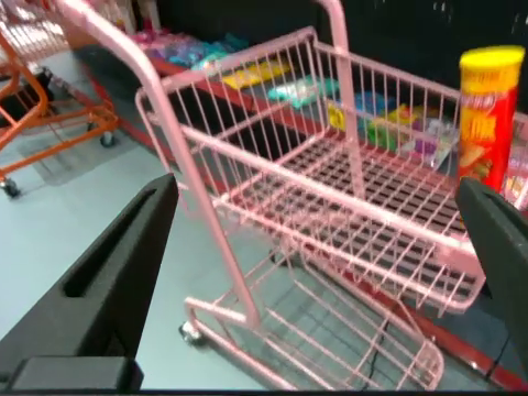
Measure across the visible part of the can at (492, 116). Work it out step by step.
Physical size ≈ 6.2 cm
Edges: (461, 112), (513, 120)
Size in pixels = √((513 - 461)² + (120 - 112)²) = 53 px
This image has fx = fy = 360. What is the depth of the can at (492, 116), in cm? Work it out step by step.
Depth = focal length · physical size / size in pixels = 360 · 6.2 / 53 = 42.1 cm
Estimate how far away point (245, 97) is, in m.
1.033
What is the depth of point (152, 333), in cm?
101.6
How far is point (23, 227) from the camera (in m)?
1.355
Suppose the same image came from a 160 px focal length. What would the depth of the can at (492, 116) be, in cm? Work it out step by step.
Depth = focal length · physical size / size in pixels = 160 · 6.2 / 53 = 18.7 cm
